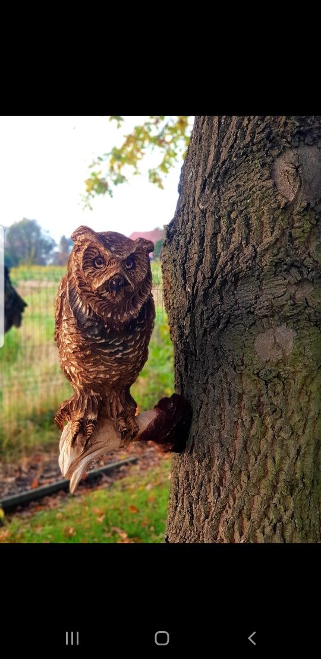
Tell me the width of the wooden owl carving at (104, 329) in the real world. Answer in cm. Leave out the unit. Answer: 13.4
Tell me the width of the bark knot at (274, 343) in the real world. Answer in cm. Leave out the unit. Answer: 6.4
